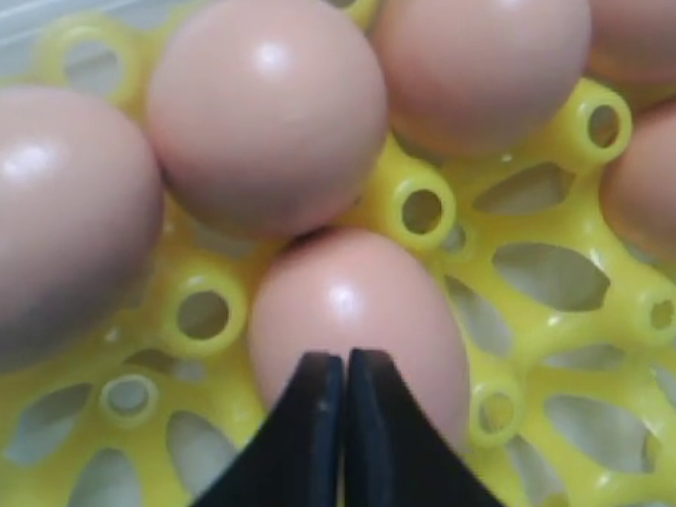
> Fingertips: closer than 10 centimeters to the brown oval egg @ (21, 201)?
yes
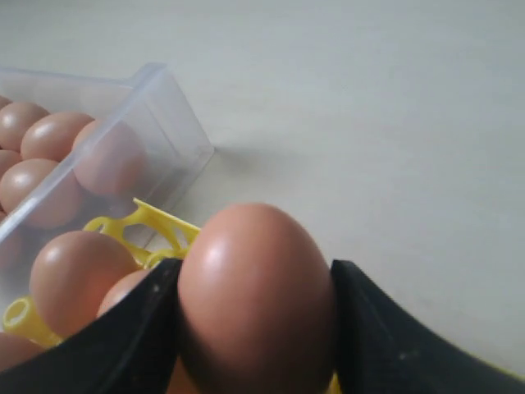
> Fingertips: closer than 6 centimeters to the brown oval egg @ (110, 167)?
no
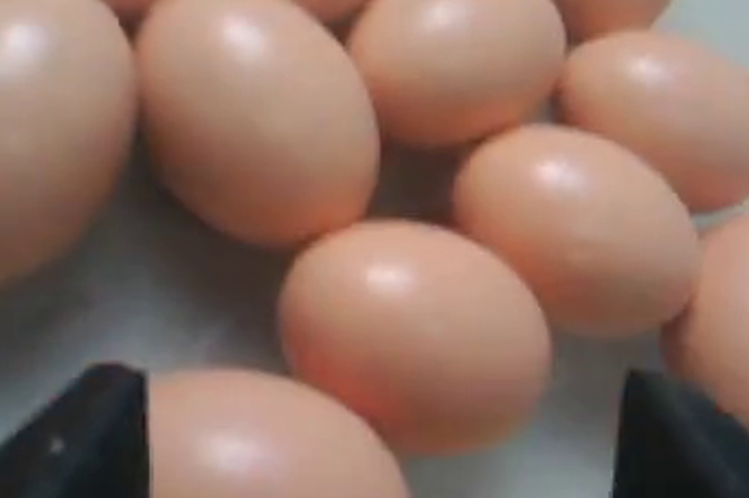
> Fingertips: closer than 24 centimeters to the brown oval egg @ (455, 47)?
yes
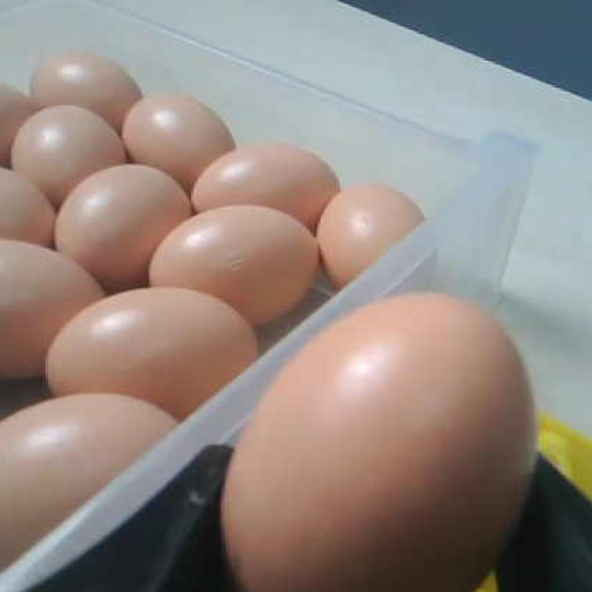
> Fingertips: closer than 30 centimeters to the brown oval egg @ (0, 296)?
yes
